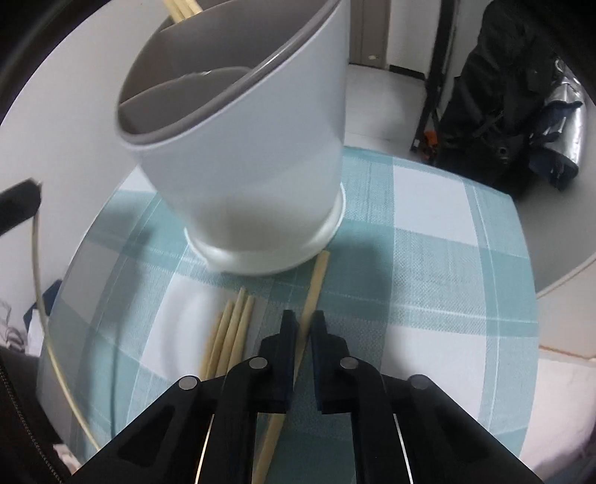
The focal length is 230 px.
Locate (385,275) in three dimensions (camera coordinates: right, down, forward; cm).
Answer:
(5.1, 1.1, 13.8)

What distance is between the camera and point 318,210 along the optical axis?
11.5 cm

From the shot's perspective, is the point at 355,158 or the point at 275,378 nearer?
the point at 275,378

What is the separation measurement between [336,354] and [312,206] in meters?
0.07

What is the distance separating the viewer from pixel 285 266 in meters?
0.13

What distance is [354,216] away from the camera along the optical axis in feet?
0.53

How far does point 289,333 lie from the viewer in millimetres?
99

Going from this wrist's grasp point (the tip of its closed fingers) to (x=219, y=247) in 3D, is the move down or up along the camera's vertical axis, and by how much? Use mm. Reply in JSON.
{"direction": "up", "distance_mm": 42}

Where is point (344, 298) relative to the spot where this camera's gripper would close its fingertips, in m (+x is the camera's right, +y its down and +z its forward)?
(0.023, -0.013, 0.004)

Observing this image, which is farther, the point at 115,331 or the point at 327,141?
the point at 115,331

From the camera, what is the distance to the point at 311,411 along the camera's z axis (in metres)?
0.10

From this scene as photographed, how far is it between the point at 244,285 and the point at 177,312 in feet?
0.17

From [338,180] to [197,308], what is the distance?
0.12 meters

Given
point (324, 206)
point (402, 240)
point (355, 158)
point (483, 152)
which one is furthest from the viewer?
point (483, 152)

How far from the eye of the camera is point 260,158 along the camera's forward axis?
68 millimetres

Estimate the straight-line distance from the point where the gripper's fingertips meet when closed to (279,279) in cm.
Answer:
3.0

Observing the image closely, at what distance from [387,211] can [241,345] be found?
0.447ft

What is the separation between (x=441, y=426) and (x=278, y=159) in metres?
0.10

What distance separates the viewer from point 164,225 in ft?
0.55

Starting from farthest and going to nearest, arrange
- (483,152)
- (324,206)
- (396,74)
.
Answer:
(396,74) > (483,152) > (324,206)

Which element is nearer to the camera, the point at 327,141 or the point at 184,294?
the point at 327,141

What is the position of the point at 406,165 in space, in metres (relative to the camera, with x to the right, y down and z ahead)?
(0.096, -0.087, 0.188)

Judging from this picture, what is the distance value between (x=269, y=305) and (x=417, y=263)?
9.9 centimetres

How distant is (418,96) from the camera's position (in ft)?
3.90

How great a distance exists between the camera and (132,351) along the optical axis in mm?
116

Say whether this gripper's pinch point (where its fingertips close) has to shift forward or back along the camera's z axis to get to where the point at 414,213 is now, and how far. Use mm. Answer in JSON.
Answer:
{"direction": "forward", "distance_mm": 32}

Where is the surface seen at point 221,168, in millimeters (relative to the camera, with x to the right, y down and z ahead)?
(-27, -29, 67)
